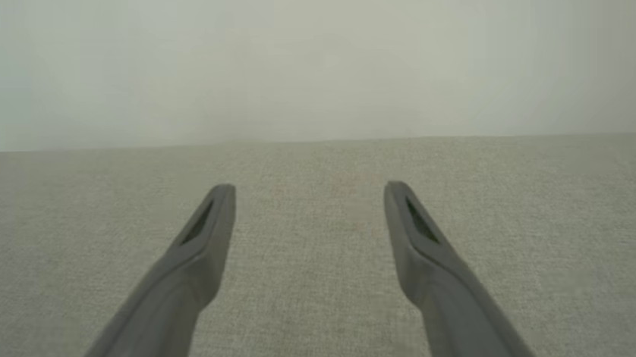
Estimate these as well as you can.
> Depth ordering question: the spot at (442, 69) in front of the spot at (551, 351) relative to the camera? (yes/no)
No
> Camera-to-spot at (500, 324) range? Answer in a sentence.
The range from the camera to the spot at (500, 324) is 2.6 inches.
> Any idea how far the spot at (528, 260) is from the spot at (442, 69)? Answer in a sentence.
The spot at (442, 69) lies at a distance from the spot at (528, 260) of about 12.1 inches.
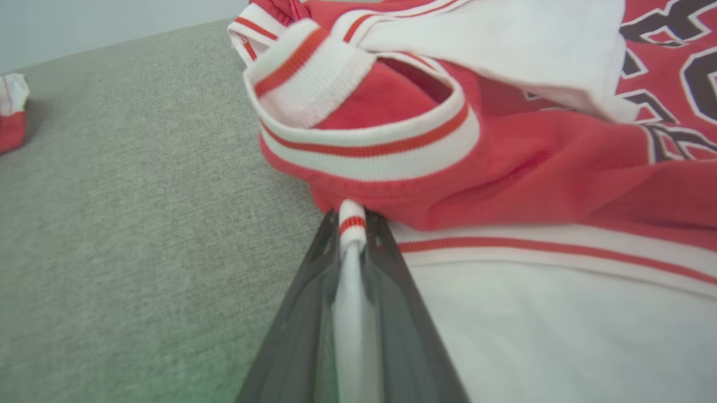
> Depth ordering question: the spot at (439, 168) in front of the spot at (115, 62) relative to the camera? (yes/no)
Yes
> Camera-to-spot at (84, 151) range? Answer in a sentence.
The range from the camera to the spot at (84, 151) is 4.6 inches.
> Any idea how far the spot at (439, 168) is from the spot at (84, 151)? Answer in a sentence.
The spot at (84, 151) lies at a distance from the spot at (439, 168) of about 5.7 inches.
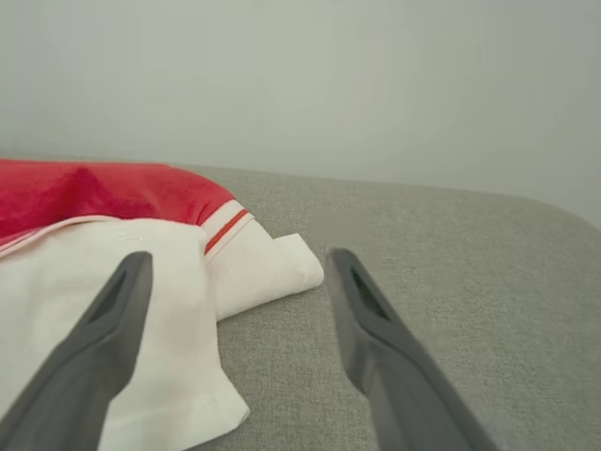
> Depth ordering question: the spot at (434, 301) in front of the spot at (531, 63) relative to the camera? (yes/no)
Yes
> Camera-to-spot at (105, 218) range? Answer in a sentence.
The range from the camera to the spot at (105, 218) is 7.1 inches.
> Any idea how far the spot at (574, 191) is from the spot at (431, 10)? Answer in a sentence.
The spot at (431, 10) lies at a distance from the spot at (574, 191) of about 11.6 inches.
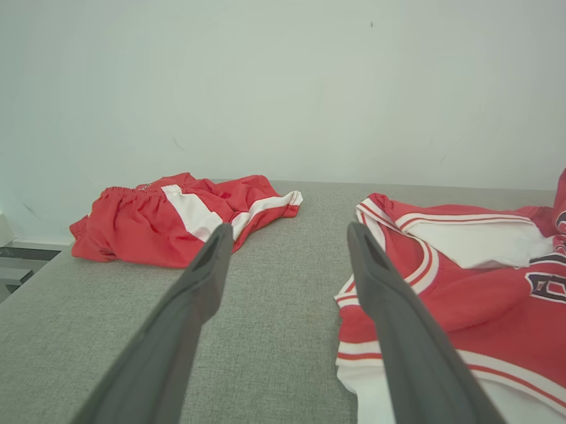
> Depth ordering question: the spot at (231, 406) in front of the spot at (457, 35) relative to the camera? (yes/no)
Yes
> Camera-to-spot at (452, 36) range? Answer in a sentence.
The range from the camera to the spot at (452, 36) is 18.8 inches.
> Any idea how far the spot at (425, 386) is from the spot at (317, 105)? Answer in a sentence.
The spot at (317, 105) lies at a distance from the spot at (425, 386) of about 21.7 inches.
